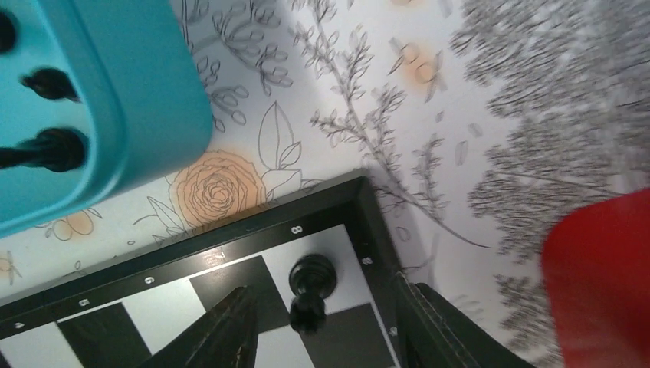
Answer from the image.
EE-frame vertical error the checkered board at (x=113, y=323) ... Down 1.5 in
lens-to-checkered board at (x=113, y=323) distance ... 5.3 in
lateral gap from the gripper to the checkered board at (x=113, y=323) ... Left 3.6 in
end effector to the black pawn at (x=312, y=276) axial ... 0.8 in
